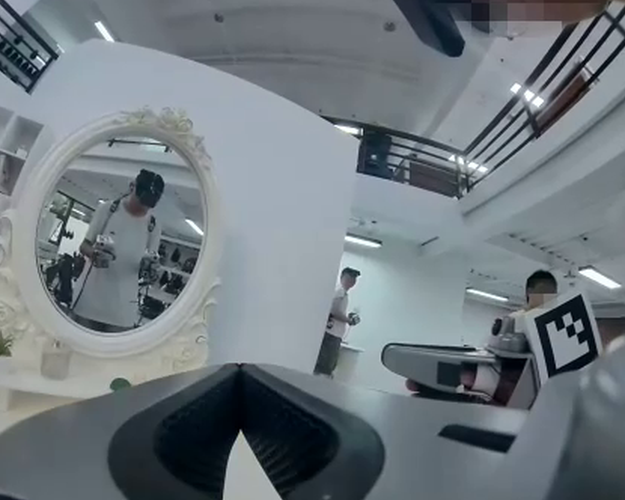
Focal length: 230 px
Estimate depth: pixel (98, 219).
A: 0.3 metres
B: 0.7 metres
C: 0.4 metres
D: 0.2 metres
C
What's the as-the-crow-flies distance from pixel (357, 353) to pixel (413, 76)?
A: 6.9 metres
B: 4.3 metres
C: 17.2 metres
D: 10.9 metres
B
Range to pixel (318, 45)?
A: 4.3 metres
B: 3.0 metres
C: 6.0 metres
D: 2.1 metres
B
